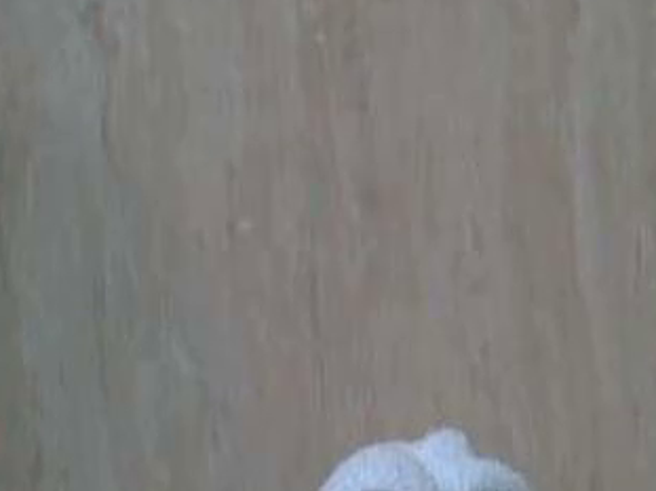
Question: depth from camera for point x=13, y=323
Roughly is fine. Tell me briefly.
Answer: The estimated depth of point x=13, y=323 from the camera is 33 cm.

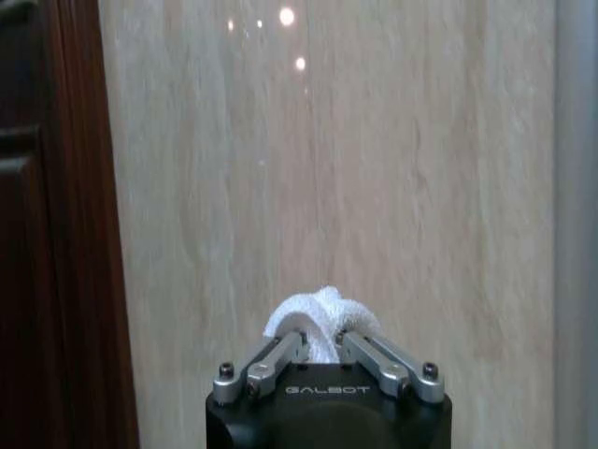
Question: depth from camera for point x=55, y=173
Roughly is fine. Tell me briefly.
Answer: The estimated depth of point x=55, y=173 from the camera is 47 cm.

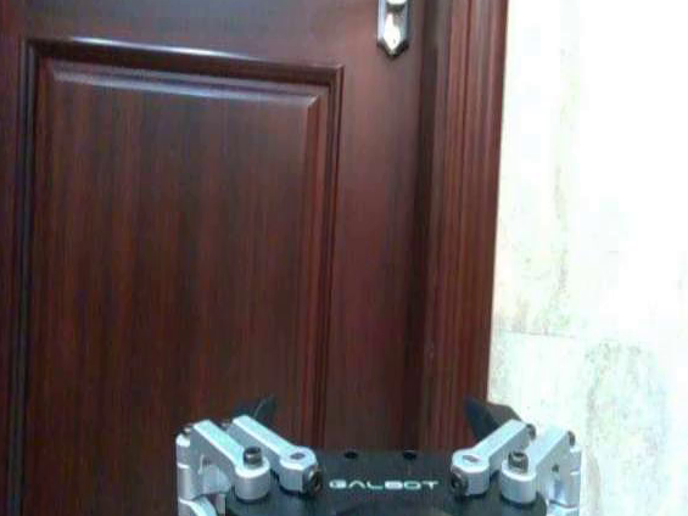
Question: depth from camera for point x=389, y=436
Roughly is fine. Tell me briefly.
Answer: The estimated depth of point x=389, y=436 from the camera is 57 cm.

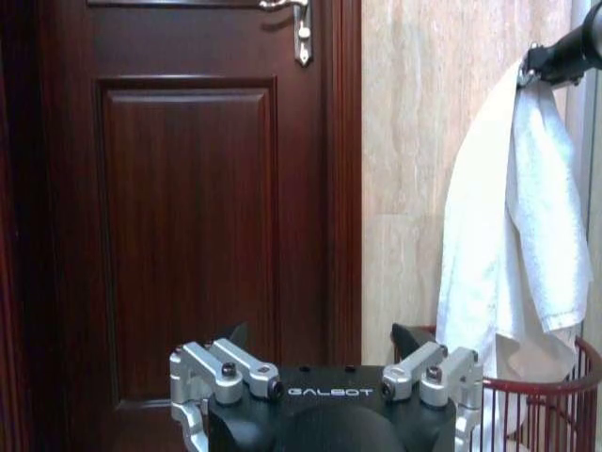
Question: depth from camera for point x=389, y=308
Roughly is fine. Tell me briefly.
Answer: The estimated depth of point x=389, y=308 from the camera is 72 cm.

